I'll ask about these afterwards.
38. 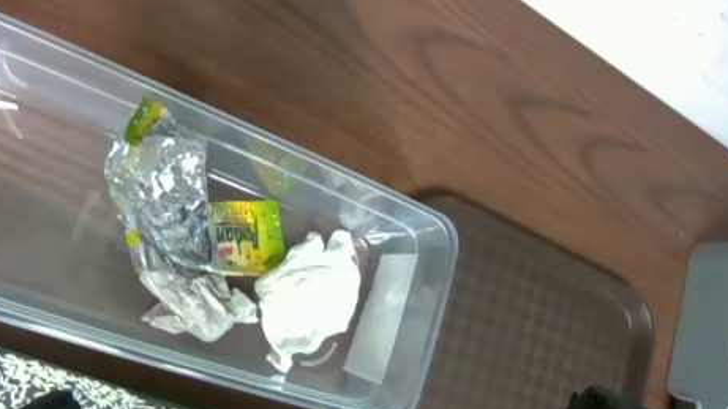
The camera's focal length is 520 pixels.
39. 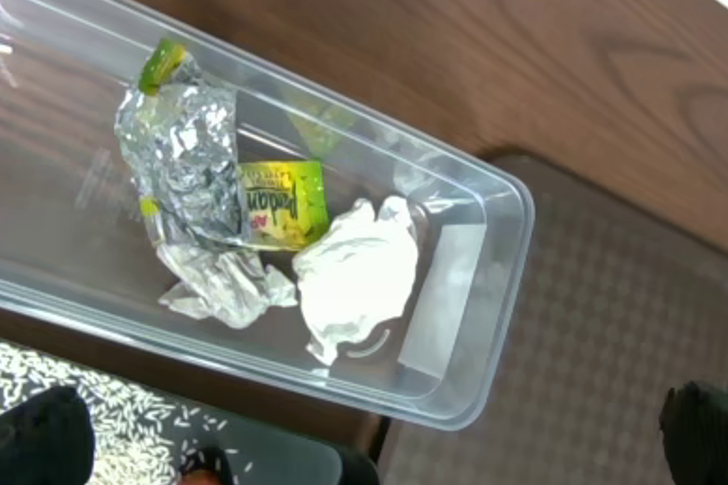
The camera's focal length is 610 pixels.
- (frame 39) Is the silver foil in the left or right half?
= left
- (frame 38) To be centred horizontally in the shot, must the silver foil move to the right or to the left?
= right
